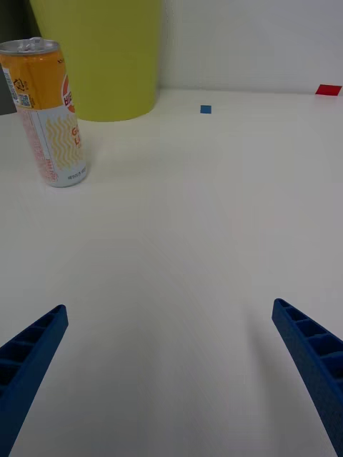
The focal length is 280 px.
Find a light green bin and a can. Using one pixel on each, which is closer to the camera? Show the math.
Light green bin: pixel (107, 53), depth ≈ 37.9 cm
Can: pixel (52, 115), depth ≈ 25.8 cm
Depths: 25.8 < 37.9
Closer: can
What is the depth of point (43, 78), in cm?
23.7
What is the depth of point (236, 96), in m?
0.547
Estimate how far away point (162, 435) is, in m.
0.151
